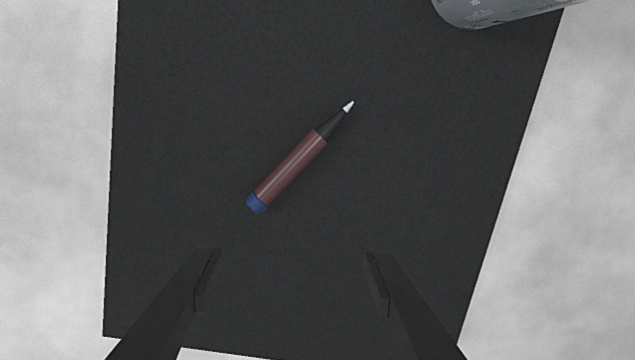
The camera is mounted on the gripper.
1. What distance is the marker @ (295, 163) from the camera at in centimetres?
Depth: 23.1 centimetres.
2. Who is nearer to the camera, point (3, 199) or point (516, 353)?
It looks like point (3, 199) is nearer.
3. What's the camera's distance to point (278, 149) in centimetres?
About 24.1 centimetres.
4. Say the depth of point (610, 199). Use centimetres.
Roughly 26.5 centimetres.
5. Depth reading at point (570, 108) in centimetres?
Its depth is about 24.8 centimetres.
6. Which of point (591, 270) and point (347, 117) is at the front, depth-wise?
Closer: point (347, 117)
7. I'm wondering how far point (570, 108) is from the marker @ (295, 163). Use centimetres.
Somewhere around 17.2 centimetres.
